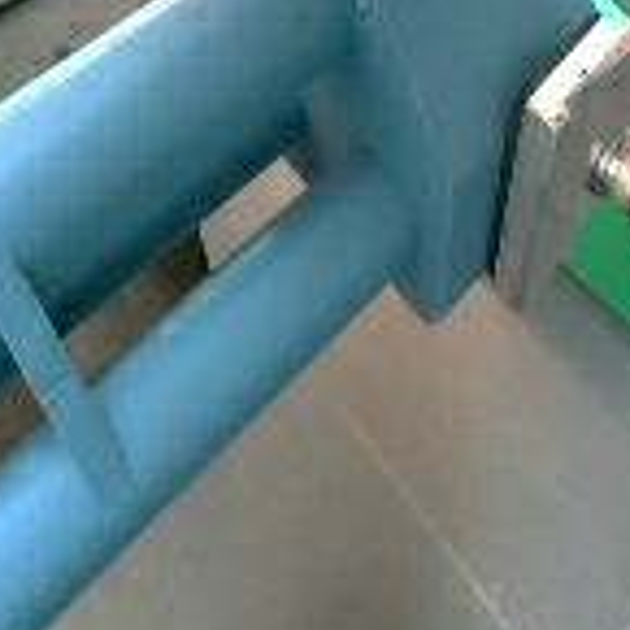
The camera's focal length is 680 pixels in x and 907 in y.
Input: From the camera, how far is the point at (x=510, y=480) in meters? Round it. Just the number.
Output: 0.29
Input: Quick one: the point at (x=388, y=228) nearer the lens than the point at (x=232, y=519)?
Output: Yes
Input: In this picture, how far from the camera is the point at (x=540, y=423) in meters? Round it. Just the number.
Output: 0.30
